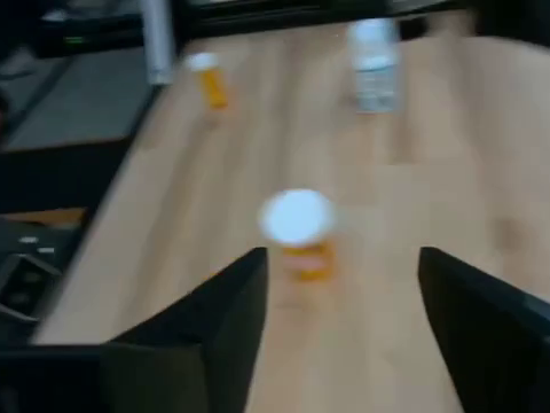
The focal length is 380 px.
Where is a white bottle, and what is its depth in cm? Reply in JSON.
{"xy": [374, 38], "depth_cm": 34.7}
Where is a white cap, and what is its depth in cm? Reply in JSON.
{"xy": [298, 216], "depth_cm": 25.4}
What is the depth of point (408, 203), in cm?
32.4
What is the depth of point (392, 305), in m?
0.272
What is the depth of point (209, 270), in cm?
31.5
